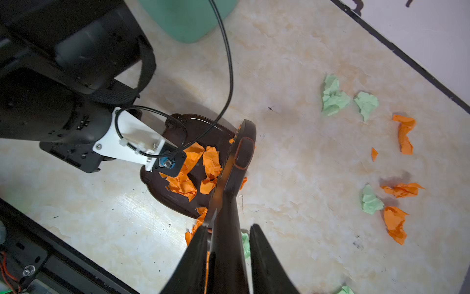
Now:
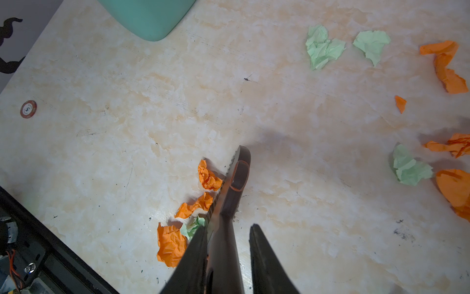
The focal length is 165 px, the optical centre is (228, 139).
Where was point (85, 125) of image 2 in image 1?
hidden
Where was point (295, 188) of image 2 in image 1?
[296, 208]
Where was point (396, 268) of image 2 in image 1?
[350, 266]
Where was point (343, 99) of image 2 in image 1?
[340, 143]
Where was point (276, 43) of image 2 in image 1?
[298, 81]
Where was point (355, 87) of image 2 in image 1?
[349, 135]
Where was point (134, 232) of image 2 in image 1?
[152, 236]
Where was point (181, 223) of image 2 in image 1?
hidden
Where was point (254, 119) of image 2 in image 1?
[272, 146]
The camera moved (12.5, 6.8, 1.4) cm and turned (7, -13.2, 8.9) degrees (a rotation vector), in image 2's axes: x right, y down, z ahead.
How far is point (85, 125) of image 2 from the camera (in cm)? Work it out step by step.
In image 1: hidden, so can't triangulate
Estimated depth ~ 34.7 cm
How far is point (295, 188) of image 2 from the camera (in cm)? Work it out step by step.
In image 1: (296, 208)
Lens distortion: small
Corrected for the turn = (296, 208) rotated by (-7, 13.2, -8.9) degrees = (367, 228)
Parallax in x = 367 - 295 = 72 px
Pixels from centre = 367 - 228 = 139 px
Depth = (focal length * move right - pixels from centre * move ahead) / parallax = (165 * 12.5 - 139 * 1.4) / 72 = (2062.5 - 194.6) / 72 = 1867.9 / 72 = 25.9 cm
